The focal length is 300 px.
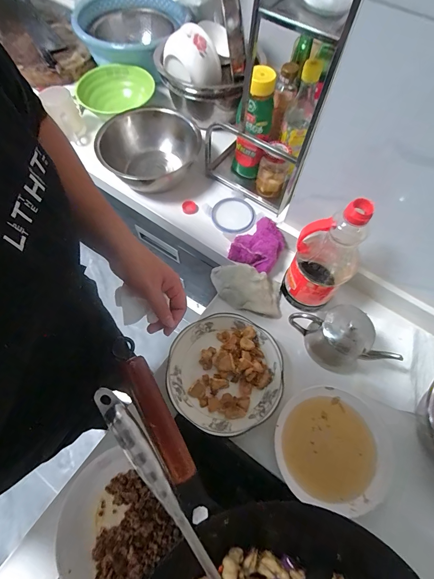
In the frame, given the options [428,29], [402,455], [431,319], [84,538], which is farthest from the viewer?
[431,319]

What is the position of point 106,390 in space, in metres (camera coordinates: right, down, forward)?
(-0.114, 0.104, 0.304)

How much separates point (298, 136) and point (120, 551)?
775mm

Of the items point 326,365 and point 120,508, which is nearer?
point 120,508

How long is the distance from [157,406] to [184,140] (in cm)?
65.1

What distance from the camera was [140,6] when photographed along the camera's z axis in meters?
0.934

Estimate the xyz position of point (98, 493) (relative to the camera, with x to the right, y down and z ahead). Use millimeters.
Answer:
(-177, 305, 442)

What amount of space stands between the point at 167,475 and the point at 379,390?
1.334 feet

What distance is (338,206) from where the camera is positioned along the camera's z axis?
0.505 metres

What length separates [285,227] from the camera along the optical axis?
2.047 ft

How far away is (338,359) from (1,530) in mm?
1380

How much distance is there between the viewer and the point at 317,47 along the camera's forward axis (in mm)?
749

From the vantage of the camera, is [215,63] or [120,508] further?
[215,63]

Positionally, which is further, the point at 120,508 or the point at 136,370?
the point at 120,508

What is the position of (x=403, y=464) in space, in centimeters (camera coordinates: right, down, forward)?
(29.5, 27.6, 46.8)

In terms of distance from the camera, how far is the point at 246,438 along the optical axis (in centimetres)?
49.3

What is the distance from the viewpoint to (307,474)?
470 millimetres

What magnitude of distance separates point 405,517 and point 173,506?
375 mm

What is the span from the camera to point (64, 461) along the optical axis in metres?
1.187

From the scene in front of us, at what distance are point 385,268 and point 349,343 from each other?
0.190 m

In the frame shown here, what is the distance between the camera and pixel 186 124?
2.398 feet

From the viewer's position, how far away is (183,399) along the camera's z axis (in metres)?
0.504

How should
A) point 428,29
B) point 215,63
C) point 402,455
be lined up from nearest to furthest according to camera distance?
point 428,29, point 402,455, point 215,63
